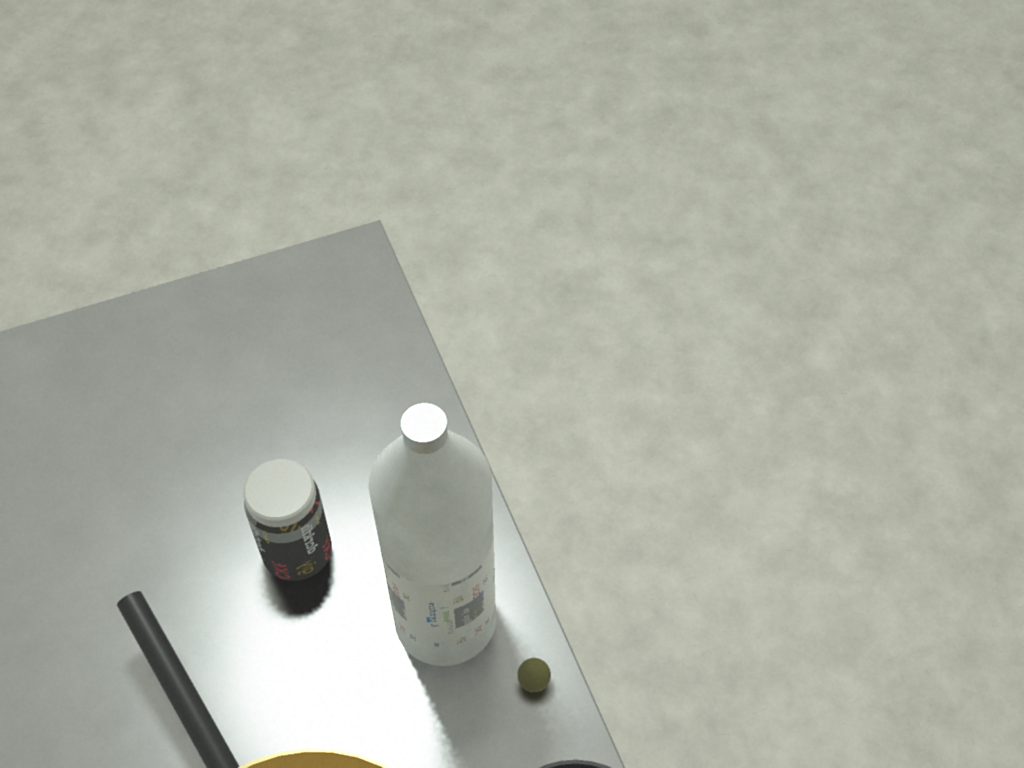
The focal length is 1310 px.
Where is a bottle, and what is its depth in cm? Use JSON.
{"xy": [436, 538], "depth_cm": 91.2}
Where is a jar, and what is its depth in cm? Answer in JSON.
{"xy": [287, 519], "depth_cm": 105.6}
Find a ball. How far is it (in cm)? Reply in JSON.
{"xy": [534, 674], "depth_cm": 106.9}
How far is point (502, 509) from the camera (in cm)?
118.6
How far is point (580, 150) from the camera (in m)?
2.373
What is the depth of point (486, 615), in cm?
106.6
